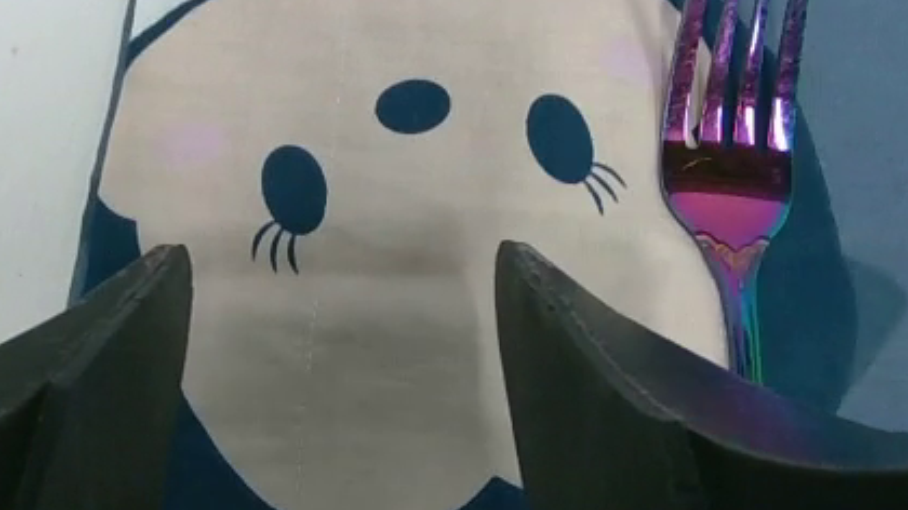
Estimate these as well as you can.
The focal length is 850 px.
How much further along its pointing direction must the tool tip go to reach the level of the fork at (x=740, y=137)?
1.3 in
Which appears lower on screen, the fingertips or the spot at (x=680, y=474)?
the spot at (x=680, y=474)
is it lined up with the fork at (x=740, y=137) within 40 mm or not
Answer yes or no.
no
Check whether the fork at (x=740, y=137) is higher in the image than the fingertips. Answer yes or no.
yes
